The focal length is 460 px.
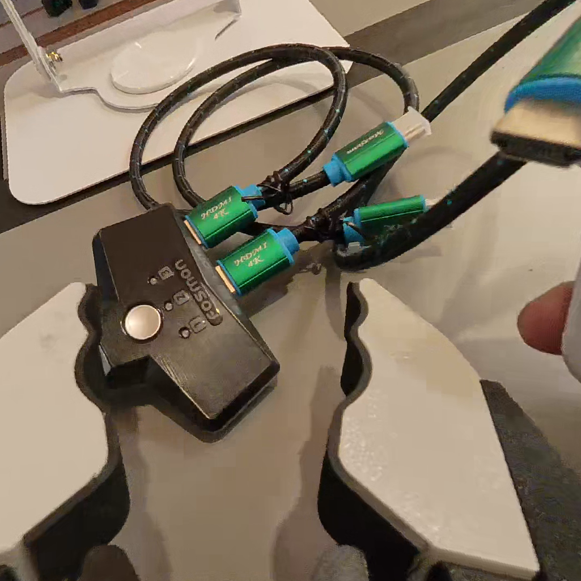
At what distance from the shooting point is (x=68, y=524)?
60mm

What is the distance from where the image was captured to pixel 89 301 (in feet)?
0.368

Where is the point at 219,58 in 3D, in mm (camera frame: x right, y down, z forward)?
(-51, -151, 305)

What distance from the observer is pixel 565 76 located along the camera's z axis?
7.8cm

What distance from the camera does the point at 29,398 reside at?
3.04 inches

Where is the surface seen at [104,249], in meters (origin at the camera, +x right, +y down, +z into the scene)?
(-0.080, -0.017, 0.185)

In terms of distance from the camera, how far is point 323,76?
0.284m

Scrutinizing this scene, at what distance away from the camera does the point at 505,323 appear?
19.2 cm

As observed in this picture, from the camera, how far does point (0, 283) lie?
231mm

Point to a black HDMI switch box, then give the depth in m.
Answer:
[183, 325], 0.173 m

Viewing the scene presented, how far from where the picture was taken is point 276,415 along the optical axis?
0.179m

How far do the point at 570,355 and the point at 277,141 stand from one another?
7.58 inches
